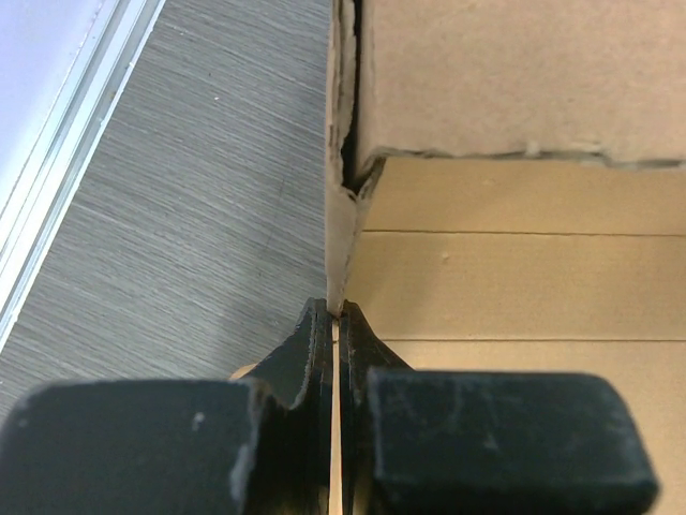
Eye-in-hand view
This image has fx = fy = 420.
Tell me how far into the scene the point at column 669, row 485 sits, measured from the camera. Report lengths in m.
0.238 m
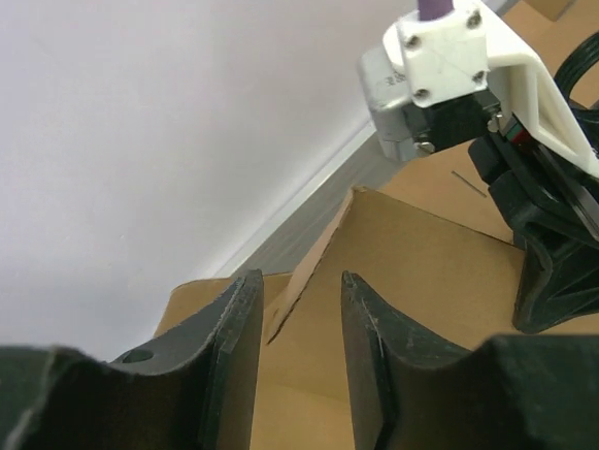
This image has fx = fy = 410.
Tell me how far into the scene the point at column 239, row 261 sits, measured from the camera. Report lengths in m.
0.658 m
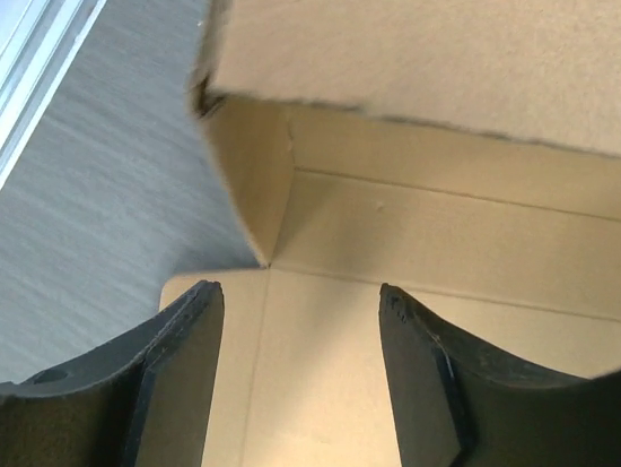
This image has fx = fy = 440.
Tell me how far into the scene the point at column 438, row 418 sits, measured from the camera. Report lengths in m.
0.083 m
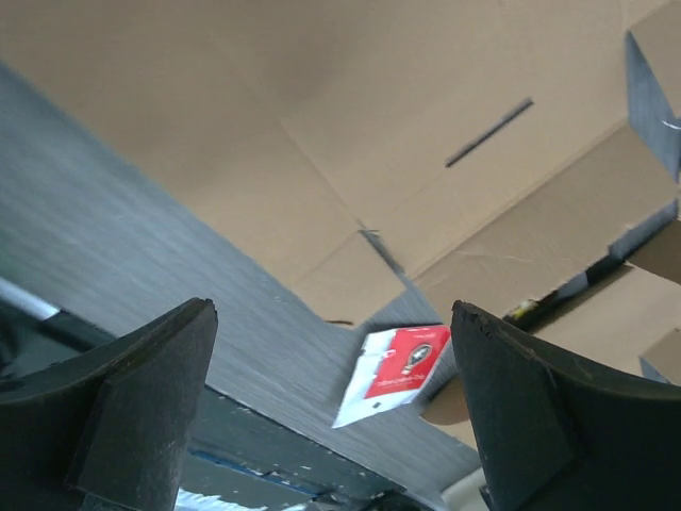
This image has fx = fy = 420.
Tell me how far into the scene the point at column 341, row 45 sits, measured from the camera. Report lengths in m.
0.181 m
